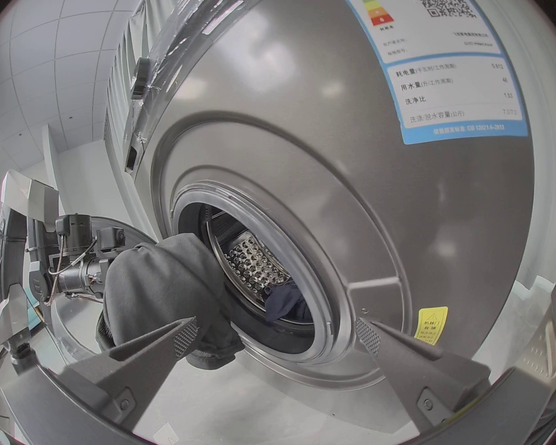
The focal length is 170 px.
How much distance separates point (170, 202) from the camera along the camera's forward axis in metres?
0.27

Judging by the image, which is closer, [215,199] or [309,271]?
[309,271]

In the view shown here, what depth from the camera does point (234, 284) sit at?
0.41 meters

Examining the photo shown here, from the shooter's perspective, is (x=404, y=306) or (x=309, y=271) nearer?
(x=404, y=306)

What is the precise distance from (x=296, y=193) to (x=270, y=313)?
338mm

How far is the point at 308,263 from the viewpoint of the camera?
138 millimetres

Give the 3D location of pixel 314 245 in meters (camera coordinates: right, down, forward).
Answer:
(0.028, 0.017, 0.130)

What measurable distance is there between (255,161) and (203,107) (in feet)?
0.23

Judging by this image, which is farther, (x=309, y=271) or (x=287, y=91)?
(x=309, y=271)

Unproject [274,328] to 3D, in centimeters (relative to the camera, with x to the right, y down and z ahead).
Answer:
(-0.7, 22.7, 33.1)

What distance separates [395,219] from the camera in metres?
0.08

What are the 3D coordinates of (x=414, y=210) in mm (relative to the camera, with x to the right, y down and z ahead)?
(69, -7, 73)

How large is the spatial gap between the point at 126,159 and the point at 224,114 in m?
0.35

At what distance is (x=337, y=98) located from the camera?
7.3 centimetres

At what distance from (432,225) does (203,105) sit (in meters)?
0.18

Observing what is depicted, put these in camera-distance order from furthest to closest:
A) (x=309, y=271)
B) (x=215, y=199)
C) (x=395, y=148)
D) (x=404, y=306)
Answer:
(x=215, y=199), (x=309, y=271), (x=404, y=306), (x=395, y=148)

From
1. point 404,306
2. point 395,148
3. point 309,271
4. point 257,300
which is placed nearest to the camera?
point 395,148

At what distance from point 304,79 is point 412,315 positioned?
0.528ft

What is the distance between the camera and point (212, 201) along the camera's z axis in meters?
0.17

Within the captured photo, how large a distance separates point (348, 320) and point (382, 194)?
117 millimetres

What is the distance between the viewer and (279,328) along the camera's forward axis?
32.6 centimetres

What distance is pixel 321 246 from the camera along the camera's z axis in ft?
0.41

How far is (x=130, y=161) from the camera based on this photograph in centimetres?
30.3
